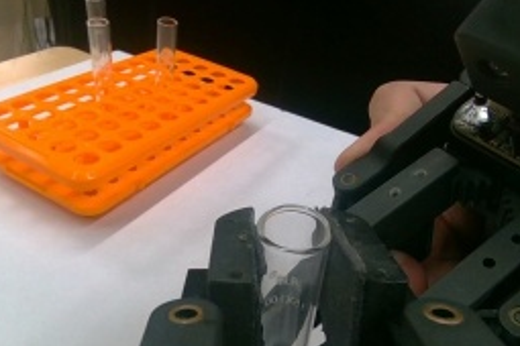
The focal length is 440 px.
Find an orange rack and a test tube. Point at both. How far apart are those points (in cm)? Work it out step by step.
Orange rack: pixel (84, 147), depth: about 31.4 cm
Test tube: pixel (96, 23), depth: about 31.9 cm
Offset across the image: about 9.2 cm
Depth offset = 31.9 - 31.4 = 0.5 cm
Total distance = sqrt(offset across the image^2 + depth offset^2) = sqrt(9.2^2 + 0.5^2) = 9.2 cm
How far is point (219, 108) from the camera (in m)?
0.399
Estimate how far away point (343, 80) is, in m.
1.005
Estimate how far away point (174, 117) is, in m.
0.371
